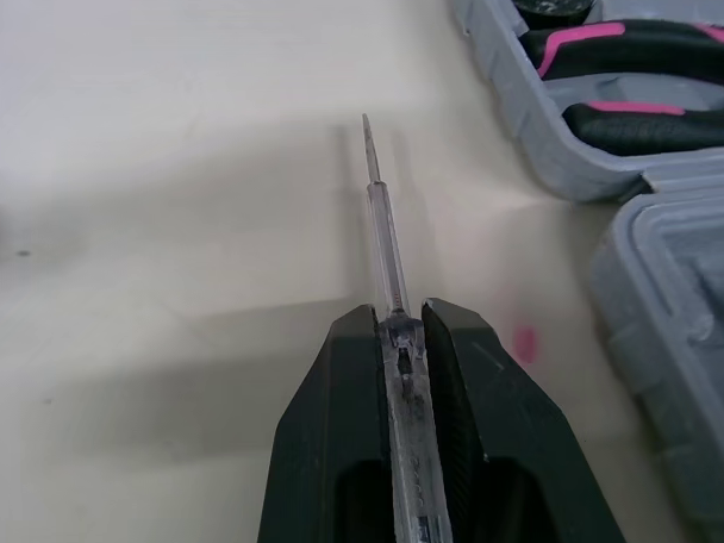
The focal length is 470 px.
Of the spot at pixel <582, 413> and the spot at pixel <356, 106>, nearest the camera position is the spot at pixel <582, 413>.
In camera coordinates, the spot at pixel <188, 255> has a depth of 11.0 cm.
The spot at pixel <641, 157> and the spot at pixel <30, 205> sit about 14.8 cm from each other.
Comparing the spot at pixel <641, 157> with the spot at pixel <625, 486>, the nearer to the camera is the spot at pixel <625, 486>.
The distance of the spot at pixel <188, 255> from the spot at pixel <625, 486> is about 10.5 cm.
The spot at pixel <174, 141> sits 12.4 cm from the camera.
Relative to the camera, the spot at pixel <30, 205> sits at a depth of 11.2 cm.
